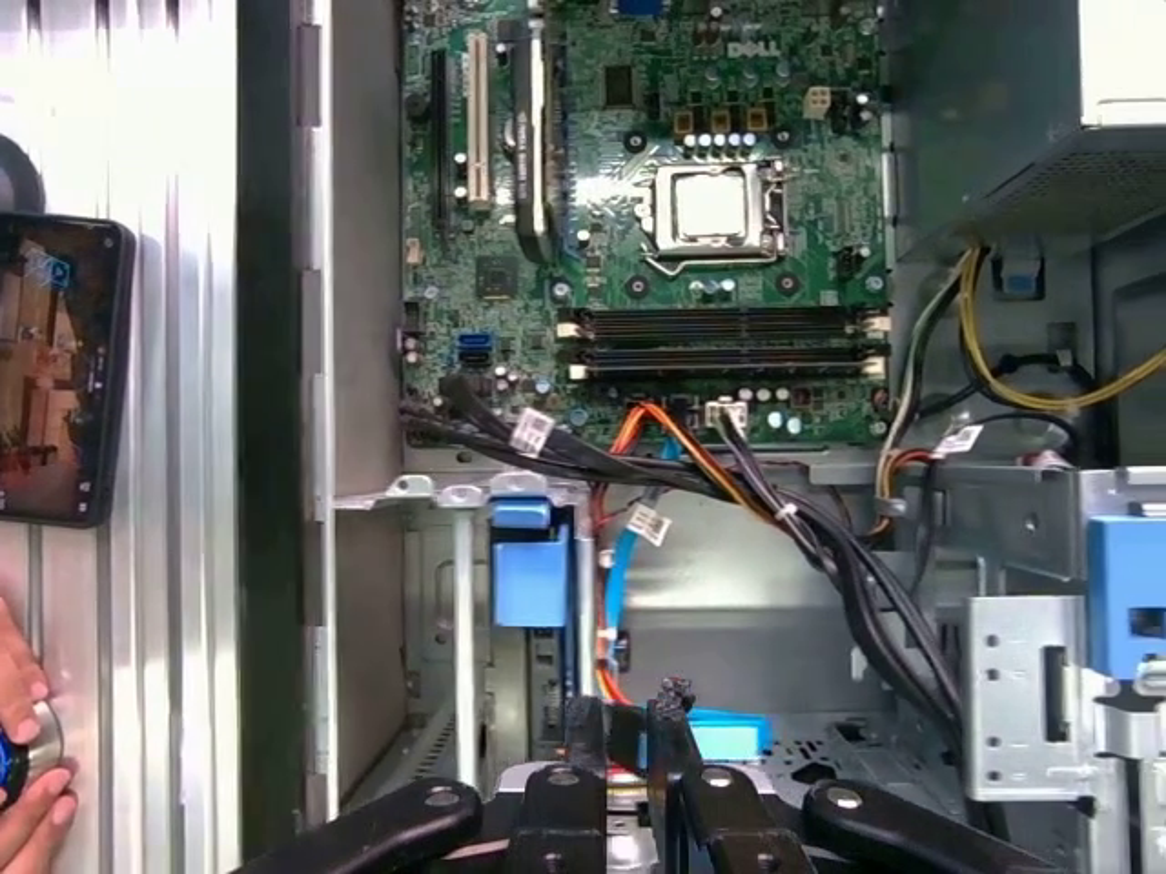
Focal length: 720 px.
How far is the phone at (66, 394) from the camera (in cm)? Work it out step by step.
Actual size: about 16.5 cm
Opposite edges: (66, 217), (66, 525)
Size in the image = 525 - 217 = 308 px
Distance = focal length * actual size / size in the image = 720 * 16.5 / 308 = 38.6 cm
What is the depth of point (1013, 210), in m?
0.29
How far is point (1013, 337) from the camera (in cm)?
36.6
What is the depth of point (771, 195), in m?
0.36
